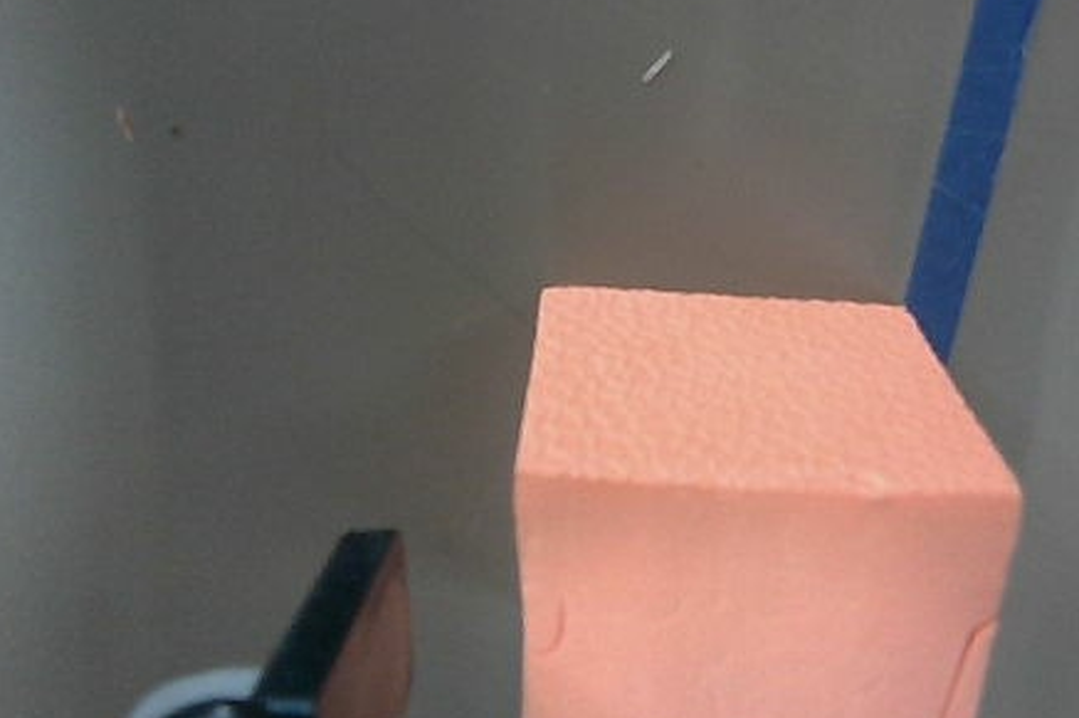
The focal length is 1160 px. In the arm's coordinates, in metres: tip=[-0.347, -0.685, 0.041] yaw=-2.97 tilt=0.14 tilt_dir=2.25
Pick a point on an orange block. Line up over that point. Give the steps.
Orange block: at (771, 504)
Spot straight below the gripper: (750, 552)
Gap right in the image ~ 0.000 m
Gap up in the image ~ 0.020 m
Image right, in the arm's axes = (cos(yaw), sin(yaw)) = (cos(-2.97), sin(-2.97)) = (-0.985, -0.171)
Image up, in the arm's axes = (-sin(yaw), cos(yaw)) = (0.171, -0.985)
Move = gap right * image right + gap up * image up = 0.000 * (-0.985, -0.171) + 0.020 * (0.171, -0.985) = (0.003, -0.020) m
New position = tip + move = (-0.347, -0.685) + (0.003, -0.020) = (-0.344, -0.705) m
Length of the move = sqrt(0.003**2 + (-0.020)**2) = 0.02022 m
Lined up before moving (within 0.02 m)? 0.02022 >= 0.02, so no
